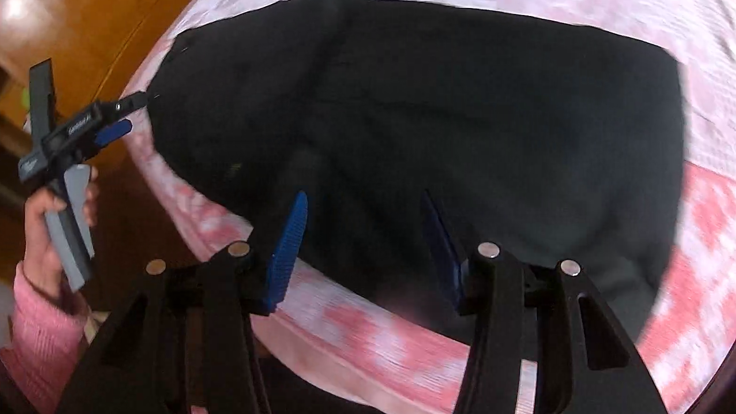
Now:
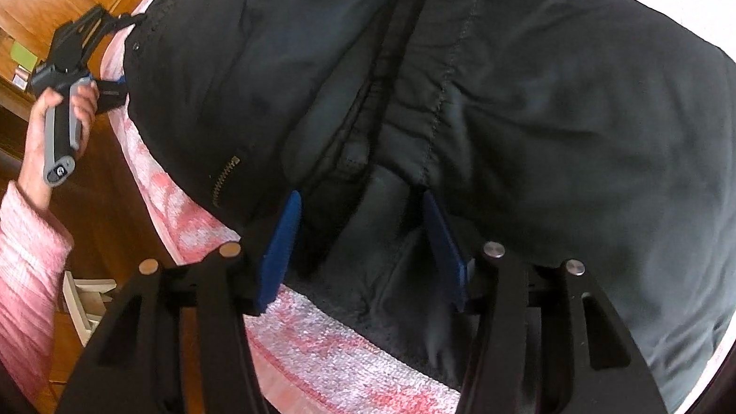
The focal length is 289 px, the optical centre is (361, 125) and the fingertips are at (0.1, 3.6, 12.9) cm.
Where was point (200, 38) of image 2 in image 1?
[205, 85]
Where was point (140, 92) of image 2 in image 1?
[161, 129]
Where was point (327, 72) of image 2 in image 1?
[303, 102]
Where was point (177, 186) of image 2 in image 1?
[198, 191]
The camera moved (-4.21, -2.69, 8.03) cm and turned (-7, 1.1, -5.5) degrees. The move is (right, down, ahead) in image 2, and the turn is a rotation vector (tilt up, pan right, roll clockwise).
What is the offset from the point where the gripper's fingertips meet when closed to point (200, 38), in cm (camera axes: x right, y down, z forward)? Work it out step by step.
Match in image 1: (205, 85)
Lens distortion: too large to triangulate
Depth by eye ≈ 20.2 cm
Right of the camera ≈ -13.1 cm
Down from the camera ≈ -7.1 cm
Offset = (right, down, depth) − fingertips = (-13.1, -7.1, 20.2) − (0.1, 3.6, 12.9) = (-13.2, -10.7, 7.3) cm
Is that point where the fingertips would close? no
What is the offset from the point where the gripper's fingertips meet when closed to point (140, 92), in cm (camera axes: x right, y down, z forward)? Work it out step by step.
Match in image 1: (161, 129)
Lens distortion: too large to triangulate
Depth by eye ≈ 23.0 cm
Right of the camera ≈ -22.6 cm
Down from the camera ≈ -3.4 cm
Offset = (right, down, depth) − fingertips = (-22.6, -3.4, 23.0) − (0.1, 3.6, 12.9) = (-22.7, -7.0, 10.1) cm
Is that point where the fingertips would close? no
